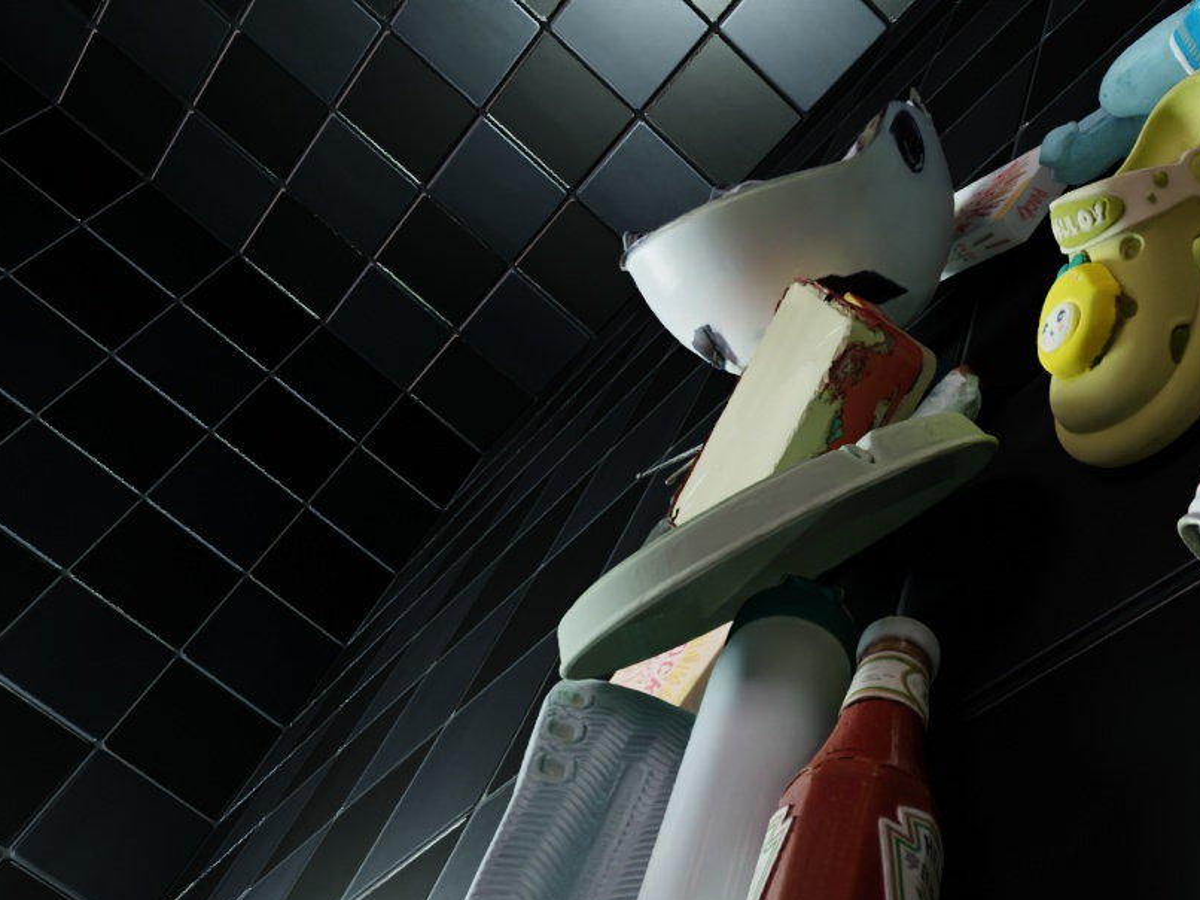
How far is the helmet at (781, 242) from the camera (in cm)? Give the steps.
Endpoints: (656, 320), (947, 166)
True size ~ 22.5 cm
Size in pixels = sqrt((947 - 656)**2 + (320 - 166)**2) = 329 px
Focal length ~ 1370 px
Distance from the camera = focal length * true size / size in pixels = 1370 * 22.5 / 329 = 93.7 cm
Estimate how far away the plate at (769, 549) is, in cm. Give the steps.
Endpoints: (559, 652), (988, 433)
True size ~ 22.6 cm
Size in pixels = sqrt((988 - 559)**2 + (652 - 433)**2) = 482 px
Distance from the camera = focal length * true size / size in pixels = 1370 * 22.6 / 482 = 64.2 cm
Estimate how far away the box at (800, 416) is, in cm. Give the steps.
Endpoints: (818, 281), (681, 527)
True size ~ 15.8 cm
Size in pixels = sqrt((818 - 681)**2 + (527 - 281)**2) = 282 px
Distance from the camera = focal length * true size / size in pixels = 1370 * 15.8 / 282 = 76.8 cm
